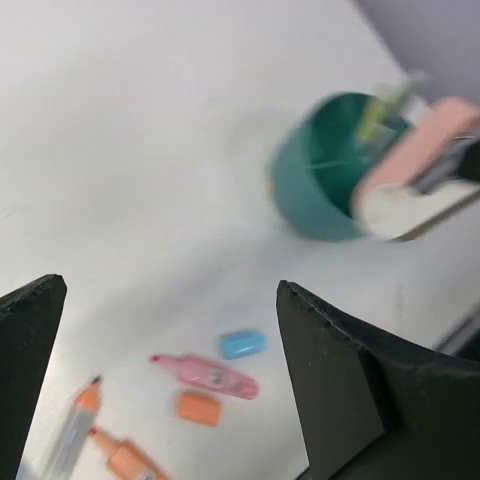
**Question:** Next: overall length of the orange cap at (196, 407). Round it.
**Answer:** 4 centimeters

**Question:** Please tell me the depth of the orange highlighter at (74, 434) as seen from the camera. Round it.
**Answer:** 36 centimeters

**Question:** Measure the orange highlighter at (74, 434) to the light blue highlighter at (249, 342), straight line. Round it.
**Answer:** 19 centimeters

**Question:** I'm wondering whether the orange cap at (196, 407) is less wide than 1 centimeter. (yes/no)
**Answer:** No

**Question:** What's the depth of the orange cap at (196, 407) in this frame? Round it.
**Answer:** 38 centimeters

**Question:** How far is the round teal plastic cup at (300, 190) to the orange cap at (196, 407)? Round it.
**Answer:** 24 centimeters

